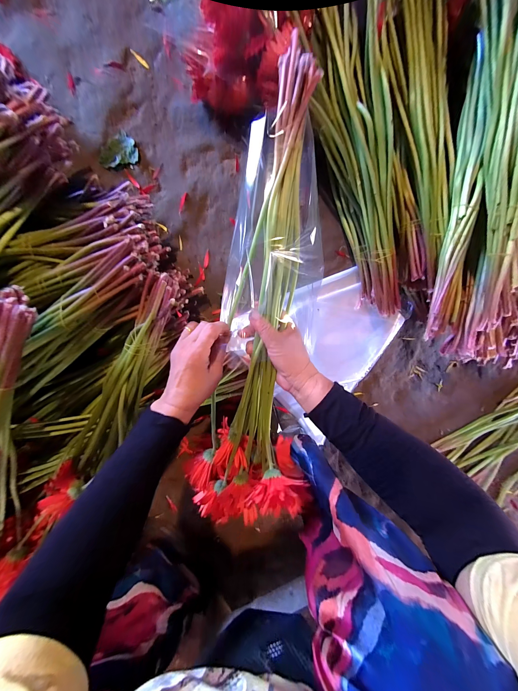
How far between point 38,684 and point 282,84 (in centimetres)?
54.6

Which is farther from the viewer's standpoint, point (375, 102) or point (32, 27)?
point (32, 27)

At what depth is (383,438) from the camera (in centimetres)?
26.2

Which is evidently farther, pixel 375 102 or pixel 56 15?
pixel 56 15

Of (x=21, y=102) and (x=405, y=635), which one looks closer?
(x=405, y=635)

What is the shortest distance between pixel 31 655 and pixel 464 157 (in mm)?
691

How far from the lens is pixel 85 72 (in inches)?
17.05

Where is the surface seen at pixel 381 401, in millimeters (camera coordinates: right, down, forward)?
(281, 128, 531)

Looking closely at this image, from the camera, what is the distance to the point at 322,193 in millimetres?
458

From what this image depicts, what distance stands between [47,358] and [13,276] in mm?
143

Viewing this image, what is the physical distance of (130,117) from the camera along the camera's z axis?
0.442 metres

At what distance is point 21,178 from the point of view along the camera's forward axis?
0.326 metres

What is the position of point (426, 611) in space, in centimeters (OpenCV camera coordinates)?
(11.0, 17.4, 15.2)

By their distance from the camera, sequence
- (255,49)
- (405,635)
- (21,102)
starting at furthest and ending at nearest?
(255,49), (21,102), (405,635)

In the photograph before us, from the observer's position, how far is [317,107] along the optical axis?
1.164ft

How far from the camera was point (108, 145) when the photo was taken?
43.7 cm

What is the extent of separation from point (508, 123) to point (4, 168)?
65.5cm

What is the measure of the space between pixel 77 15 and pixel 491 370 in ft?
3.568

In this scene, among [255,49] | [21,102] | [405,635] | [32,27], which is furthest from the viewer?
[32,27]

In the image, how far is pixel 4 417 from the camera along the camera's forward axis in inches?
12.60

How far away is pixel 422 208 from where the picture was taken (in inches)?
14.65

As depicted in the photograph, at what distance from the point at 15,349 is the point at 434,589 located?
0.474m

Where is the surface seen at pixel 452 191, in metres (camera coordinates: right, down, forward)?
(0.284, -0.226, 0.341)
